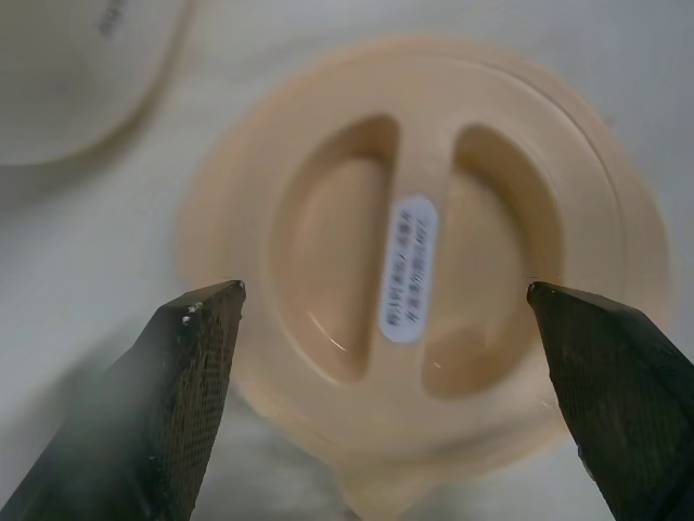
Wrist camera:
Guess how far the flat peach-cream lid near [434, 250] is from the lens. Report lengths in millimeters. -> About 115 mm.
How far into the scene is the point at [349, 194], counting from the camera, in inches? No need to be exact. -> The point at [349, 194] sits about 5 in away.
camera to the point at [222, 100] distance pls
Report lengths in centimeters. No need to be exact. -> Around 15 cm.
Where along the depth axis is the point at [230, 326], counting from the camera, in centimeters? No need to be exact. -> 9 cm from the camera.
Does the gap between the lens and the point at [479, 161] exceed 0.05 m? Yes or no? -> Yes.
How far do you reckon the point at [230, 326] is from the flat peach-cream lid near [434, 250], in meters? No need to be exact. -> The distance is about 0.06 m.
